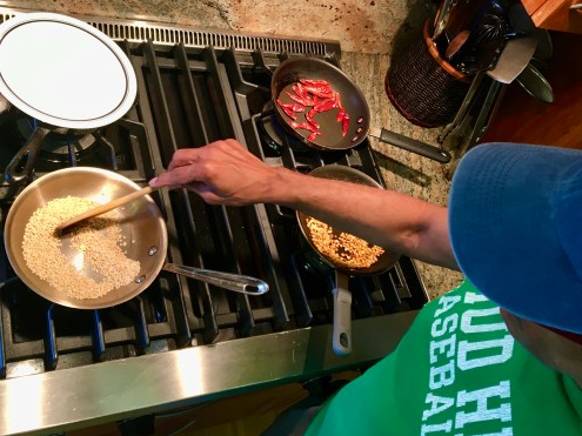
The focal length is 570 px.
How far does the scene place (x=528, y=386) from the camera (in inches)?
25.8

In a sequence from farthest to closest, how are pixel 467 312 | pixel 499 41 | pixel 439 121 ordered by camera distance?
pixel 439 121
pixel 499 41
pixel 467 312

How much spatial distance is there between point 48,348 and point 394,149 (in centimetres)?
94

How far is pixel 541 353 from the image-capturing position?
62 centimetres

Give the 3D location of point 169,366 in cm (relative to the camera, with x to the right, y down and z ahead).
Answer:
(-22, 26, 104)

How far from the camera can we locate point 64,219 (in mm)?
1044

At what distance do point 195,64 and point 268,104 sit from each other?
201mm

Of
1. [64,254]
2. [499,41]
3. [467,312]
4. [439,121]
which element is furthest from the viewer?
[439,121]

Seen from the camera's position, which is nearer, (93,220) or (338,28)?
(93,220)

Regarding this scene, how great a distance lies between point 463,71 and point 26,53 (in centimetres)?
94

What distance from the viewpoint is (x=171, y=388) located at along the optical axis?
3.37ft

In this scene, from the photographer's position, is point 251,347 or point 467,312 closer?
point 467,312

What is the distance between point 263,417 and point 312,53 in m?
1.13

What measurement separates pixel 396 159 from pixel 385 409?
808 mm

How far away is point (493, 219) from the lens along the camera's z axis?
67 cm

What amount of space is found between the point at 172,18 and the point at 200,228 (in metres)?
0.52

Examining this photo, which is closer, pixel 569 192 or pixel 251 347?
pixel 569 192

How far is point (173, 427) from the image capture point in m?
1.50

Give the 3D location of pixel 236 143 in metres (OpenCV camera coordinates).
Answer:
(-0.10, -0.13, 1.04)

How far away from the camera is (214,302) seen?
114 cm

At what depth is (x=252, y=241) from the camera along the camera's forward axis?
121 centimetres

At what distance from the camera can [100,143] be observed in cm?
116

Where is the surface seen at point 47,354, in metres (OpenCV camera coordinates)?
(-0.40, 0.23, 0.97)
